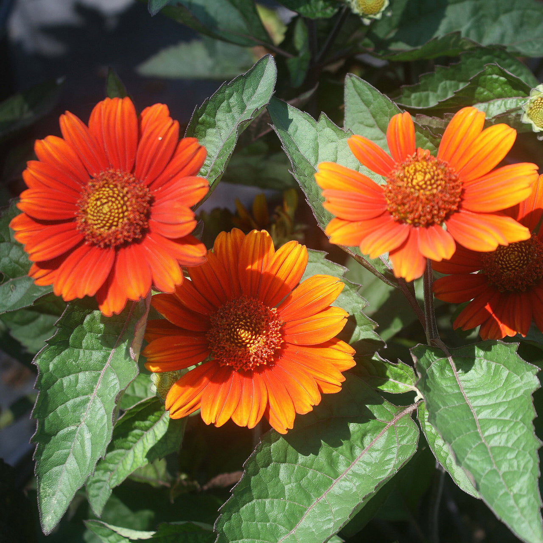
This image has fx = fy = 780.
| the spot at (242,110) range from camera | 25.0 centimetres |
| the flower disc floret located at (113,209) z-depth | 22.9 centimetres |
| the yellow flower center located at (422,190) depth | 21.9 centimetres |
| estimated depth of the orange daisy flower located at (427,194) | 21.9 centimetres |
| 3D dist the yellow flower center located at (422,190) to the green leaf located at (79,398) | 11.8 centimetres |
| the orange petal located at (485,230) camera range | 21.1 centimetres |
| the spot at (331,450) depth | 24.7 centimetres |
